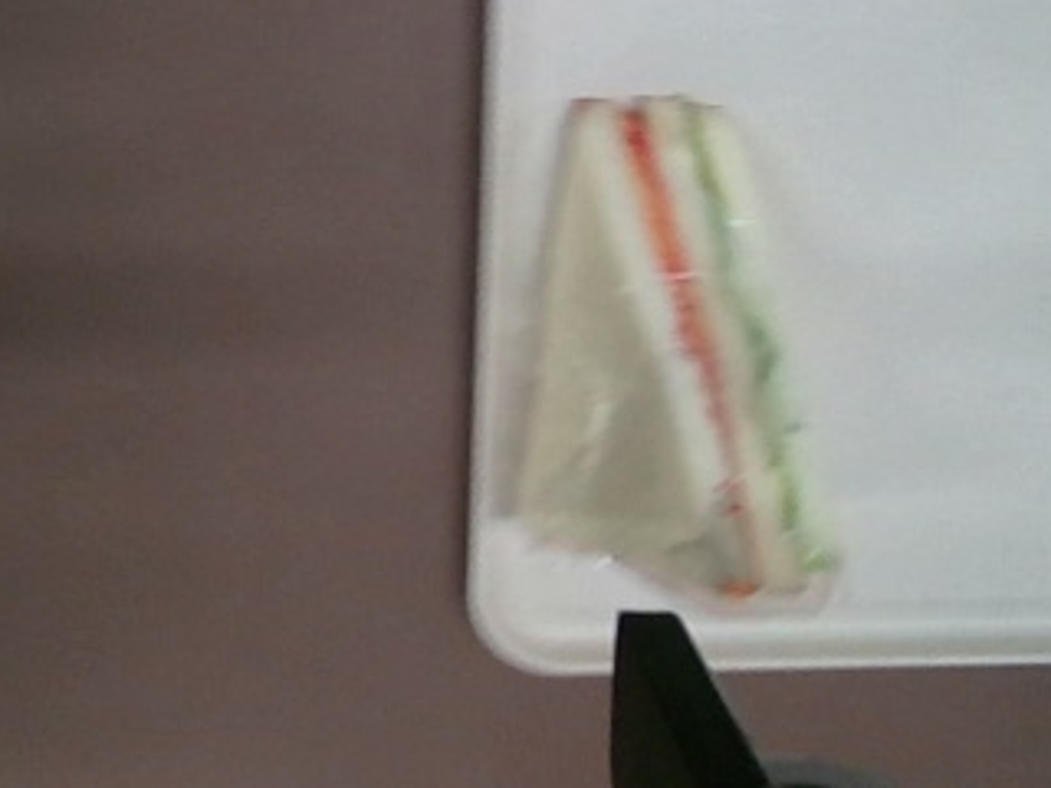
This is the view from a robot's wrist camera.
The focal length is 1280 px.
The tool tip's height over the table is 9.7 inches.
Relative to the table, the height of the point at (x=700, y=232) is 1.1 inches.
